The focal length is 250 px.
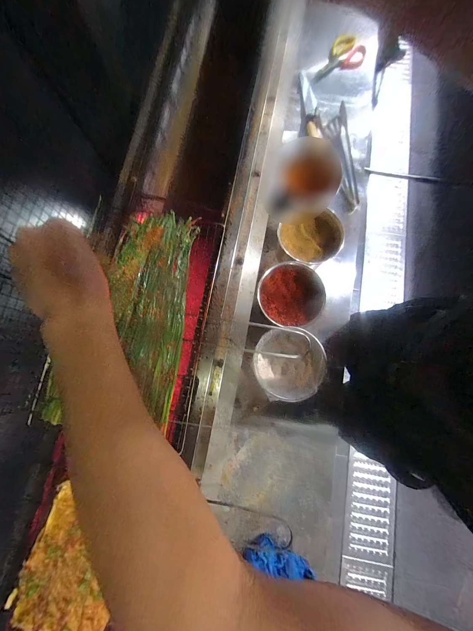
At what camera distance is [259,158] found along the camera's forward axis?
0.816 metres

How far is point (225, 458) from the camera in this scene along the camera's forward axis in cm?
59.1

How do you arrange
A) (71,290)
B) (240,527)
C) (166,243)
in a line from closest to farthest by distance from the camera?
(71,290) < (166,243) < (240,527)

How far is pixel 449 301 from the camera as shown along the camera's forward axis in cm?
51.7

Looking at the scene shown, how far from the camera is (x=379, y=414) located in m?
0.589

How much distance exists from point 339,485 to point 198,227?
0.648 meters

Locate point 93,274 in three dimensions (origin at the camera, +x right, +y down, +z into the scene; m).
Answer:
(-0.140, -0.040, 0.238)

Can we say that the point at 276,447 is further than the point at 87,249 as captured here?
Yes

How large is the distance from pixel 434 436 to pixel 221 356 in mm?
490

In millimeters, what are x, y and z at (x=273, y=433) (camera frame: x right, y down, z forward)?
(88, 288, 599)

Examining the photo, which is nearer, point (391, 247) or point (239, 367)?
point (239, 367)

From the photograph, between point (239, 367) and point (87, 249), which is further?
point (239, 367)

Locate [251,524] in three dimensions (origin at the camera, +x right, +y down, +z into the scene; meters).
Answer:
(0.031, 0.469, 0.554)

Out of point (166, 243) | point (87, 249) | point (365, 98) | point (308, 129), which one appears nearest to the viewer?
point (87, 249)

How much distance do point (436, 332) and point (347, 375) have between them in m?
0.215

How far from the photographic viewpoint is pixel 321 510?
1.872 ft

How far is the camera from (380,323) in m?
0.605

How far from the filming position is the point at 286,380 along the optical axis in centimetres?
60.3

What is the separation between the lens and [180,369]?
0.396 meters

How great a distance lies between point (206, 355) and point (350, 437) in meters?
0.425

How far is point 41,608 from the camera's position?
321 mm

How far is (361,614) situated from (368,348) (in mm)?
575

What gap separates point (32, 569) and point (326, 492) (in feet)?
1.793
